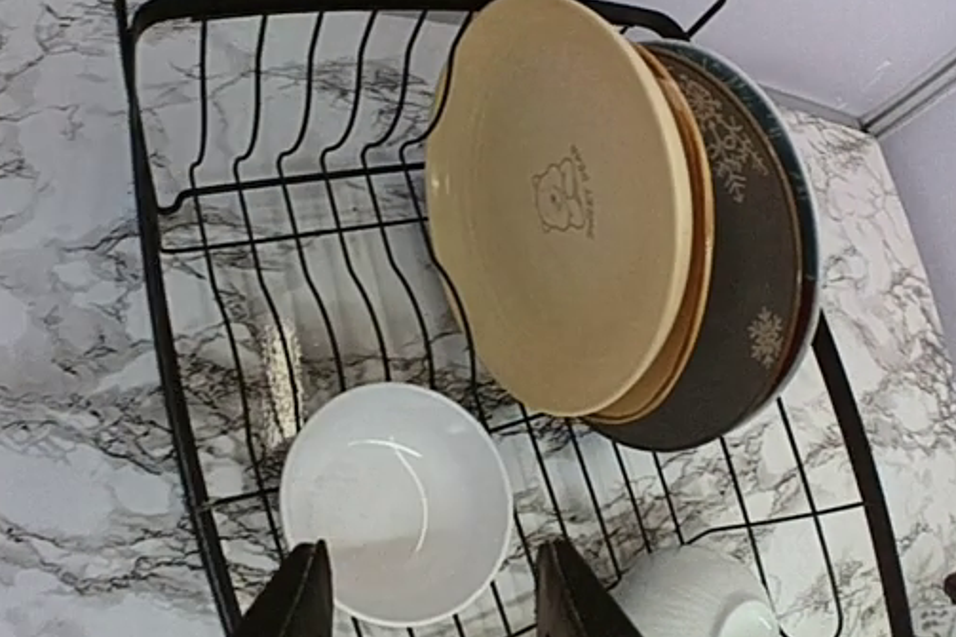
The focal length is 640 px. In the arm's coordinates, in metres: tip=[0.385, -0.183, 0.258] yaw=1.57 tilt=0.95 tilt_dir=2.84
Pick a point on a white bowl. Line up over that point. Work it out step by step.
White bowl: at (392, 476)
Going straight down, the gripper lands at: (257, 546)
Gap right in the picture ≈ 0.063 m
Gap up in the picture ≈ 0.039 m
Picture right, in the arm's axes = (cos(yaw), sin(yaw)) = (cos(1.57), sin(1.57)) = (0.001, 1.000)
Picture up, in the arm's axes = (-sin(yaw), cos(yaw)) = (-1.000, 0.001)
Move = gap right · picture right + gap up · picture up = 0.063 · (0.001, 1.000) + 0.039 · (-1.000, 0.001) = (-0.039, 0.063) m
Goal = tip + move = (0.385, -0.183) + (-0.039, 0.063) = (0.346, -0.120) m
Distance to move = √((-0.039)² + 0.063²) = 0.074 m
Already lined up (within 0.02 m)? 0.074 ≥ 0.02, so no
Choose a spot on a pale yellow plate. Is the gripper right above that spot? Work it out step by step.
Pale yellow plate: at (557, 181)
Going straight down, the gripper lands at: (257, 546)
Gap right in the picture ≈ 0.115 m
Gap up in the picture ≈ 0.167 m
Picture right, in the arm's axes = (cos(yaw), sin(yaw)) = (cos(1.57), sin(1.57)) = (0.001, 1.000)
Picture up, in the arm's axes = (-sin(yaw), cos(yaw)) = (-1.000, 0.001)
Move = gap right · picture right + gap up · picture up = 0.115 · (0.001, 1.000) + 0.167 · (-1.000, 0.001) = (-0.167, 0.115) m
Goal = tip + move = (0.385, -0.183) + (-0.167, 0.115) = (0.218, -0.068) m
Distance to move = √((-0.167)² + 0.115²) = 0.203 m
Lined up (within 0.02 m)? 0.203 ≥ 0.02, so no
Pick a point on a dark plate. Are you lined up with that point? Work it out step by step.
Dark plate: at (744, 356)
Going straight down, the gripper lands at: (257, 546)
Gap right in the picture ≈ 0.186 m
Gap up in the picture ≈ 0.074 m
Picture right, in the arm's axes = (cos(yaw), sin(yaw)) = (cos(1.57), sin(1.57)) = (0.001, 1.000)
Picture up, in the arm's axes = (-sin(yaw), cos(yaw)) = (-1.000, 0.001)
Move = gap right · picture right + gap up · picture up = 0.186 · (0.001, 1.000) + 0.074 · (-1.000, 0.001) = (-0.074, 0.186) m
Goal = tip + move = (0.385, -0.183) + (-0.074, 0.186) = (0.311, 0.003) m
Distance to move = √((-0.074)² + 0.186²) = 0.200 m
Lined up (within 0.02 m)? 0.200 ≥ 0.02, so no
